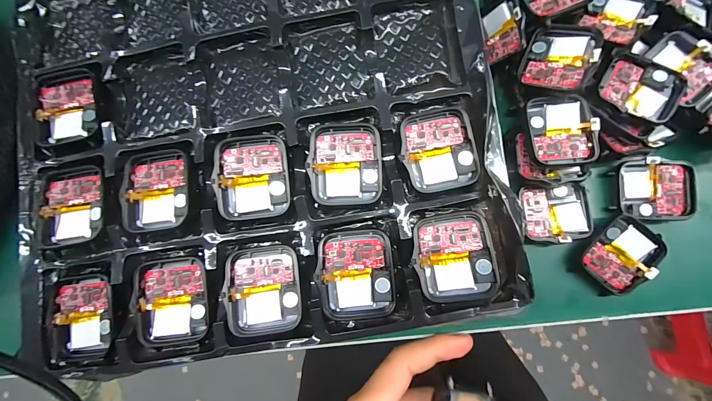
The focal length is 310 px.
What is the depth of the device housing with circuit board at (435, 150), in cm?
16.4
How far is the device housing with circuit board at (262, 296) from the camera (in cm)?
15.9
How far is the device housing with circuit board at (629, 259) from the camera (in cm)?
19.0
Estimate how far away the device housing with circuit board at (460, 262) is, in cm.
15.3
